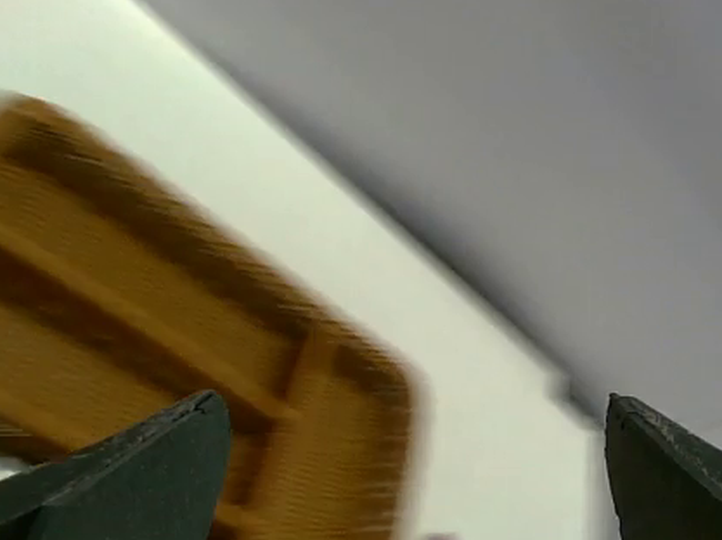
hmm, the tray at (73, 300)... left of my hand or right?
left

After going 50 centimetres forward, am I still short of the tray? (yes/no)
no

